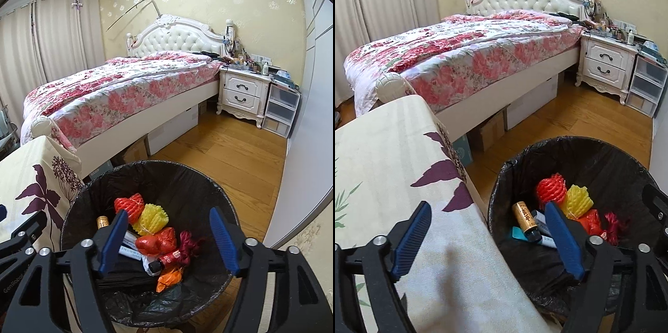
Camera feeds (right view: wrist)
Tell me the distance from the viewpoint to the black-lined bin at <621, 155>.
0.267 meters, roughly.

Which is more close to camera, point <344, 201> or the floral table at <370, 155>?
Looks like point <344, 201>.

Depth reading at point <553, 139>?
Maybe 0.290 meters.

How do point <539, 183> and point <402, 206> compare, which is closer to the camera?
Point <402, 206>, by the look of it.

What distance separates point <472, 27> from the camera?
It's roughly 0.879 meters from the lens.

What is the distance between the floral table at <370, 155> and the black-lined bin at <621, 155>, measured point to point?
My estimate is 0.388 meters.

